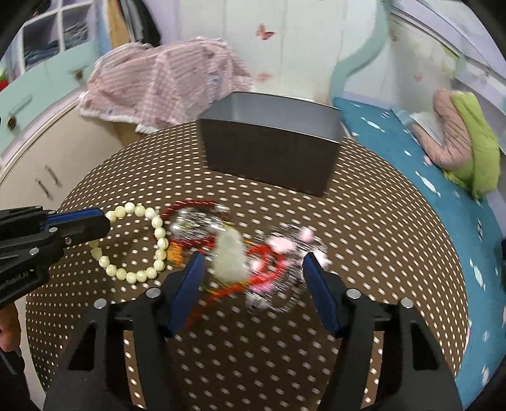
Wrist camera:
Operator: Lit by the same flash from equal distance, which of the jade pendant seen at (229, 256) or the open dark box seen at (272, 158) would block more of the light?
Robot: The open dark box
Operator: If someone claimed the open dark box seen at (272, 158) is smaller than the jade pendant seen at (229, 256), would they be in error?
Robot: Yes
